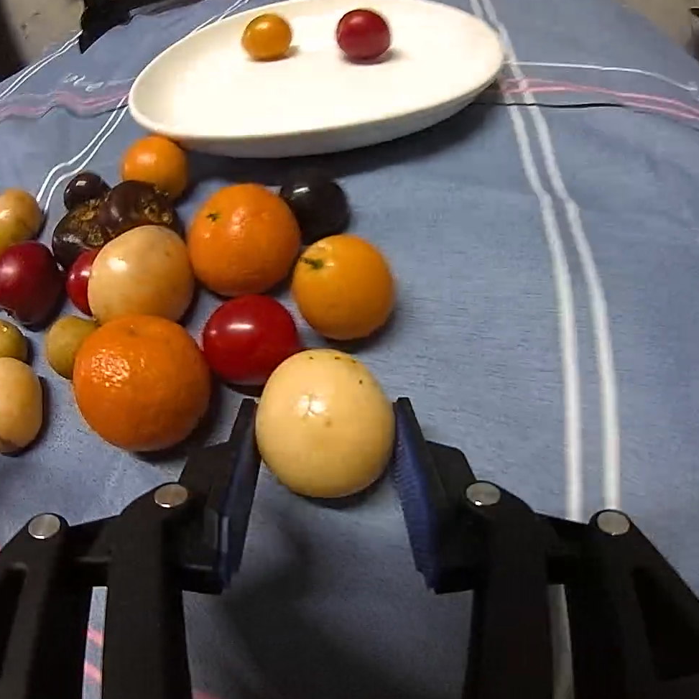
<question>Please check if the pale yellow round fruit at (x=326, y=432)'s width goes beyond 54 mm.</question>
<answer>No.</answer>
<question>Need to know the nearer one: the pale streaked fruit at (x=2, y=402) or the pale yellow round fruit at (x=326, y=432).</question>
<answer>The pale yellow round fruit is the nearer one.</answer>
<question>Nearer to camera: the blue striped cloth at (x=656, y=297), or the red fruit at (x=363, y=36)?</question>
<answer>The closer one is the blue striped cloth.</answer>
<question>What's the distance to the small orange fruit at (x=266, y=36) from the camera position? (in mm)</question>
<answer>The camera is 294 mm from the small orange fruit at (x=266, y=36).</answer>
